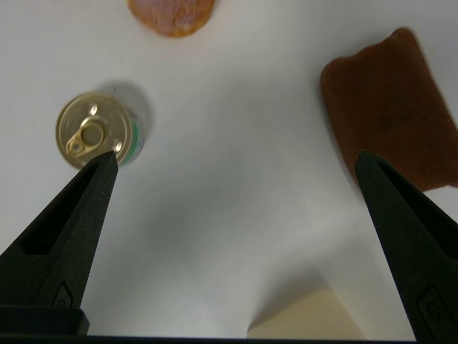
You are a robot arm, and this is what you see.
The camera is 280 millimetres above the table.
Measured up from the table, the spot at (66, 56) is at 0 millimetres.
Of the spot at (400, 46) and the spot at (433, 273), the spot at (433, 273) is higher.
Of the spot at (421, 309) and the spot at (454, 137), the spot at (454, 137) is lower.
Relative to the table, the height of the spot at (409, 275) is 193 millimetres.
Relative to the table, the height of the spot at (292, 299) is 0 millimetres.
